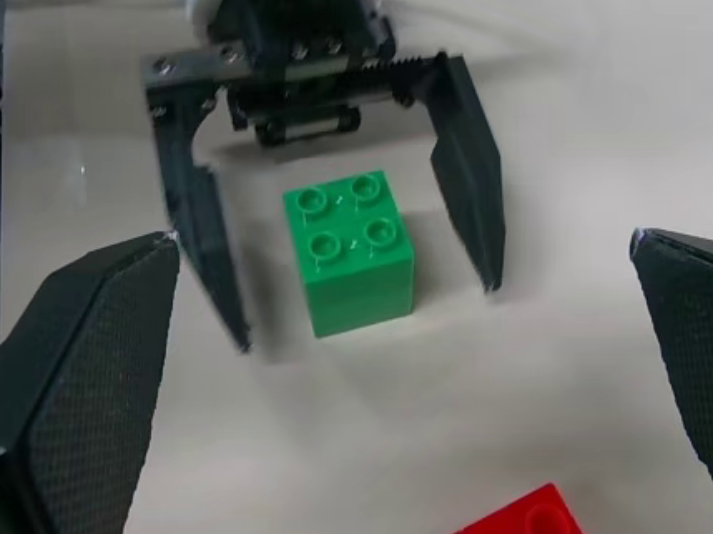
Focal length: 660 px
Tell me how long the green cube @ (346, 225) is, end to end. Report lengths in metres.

Estimated 0.046 m.

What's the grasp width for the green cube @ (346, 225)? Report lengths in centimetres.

Something like 3.1 cm.

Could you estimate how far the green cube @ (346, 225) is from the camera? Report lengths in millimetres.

Its depth is about 182 mm.

